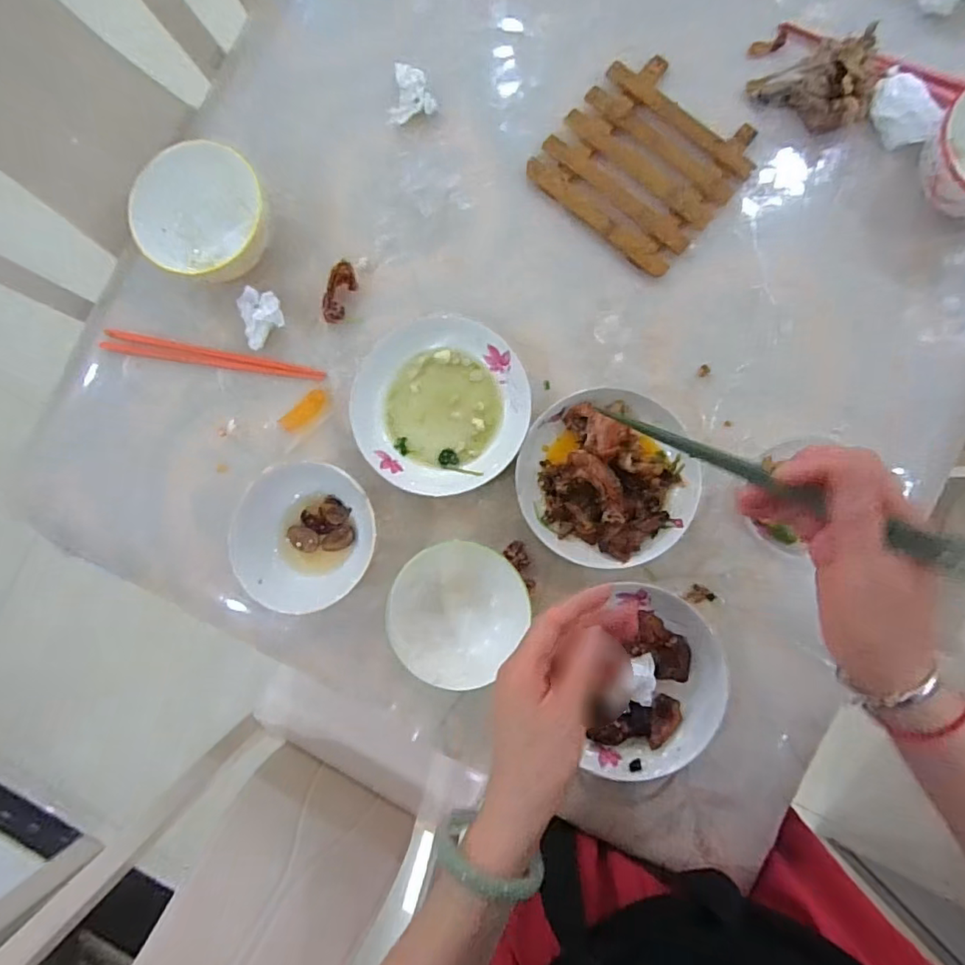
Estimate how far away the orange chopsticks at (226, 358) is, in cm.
56.8
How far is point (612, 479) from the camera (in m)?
0.495
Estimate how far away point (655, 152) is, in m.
0.544
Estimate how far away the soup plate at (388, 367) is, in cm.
53.8
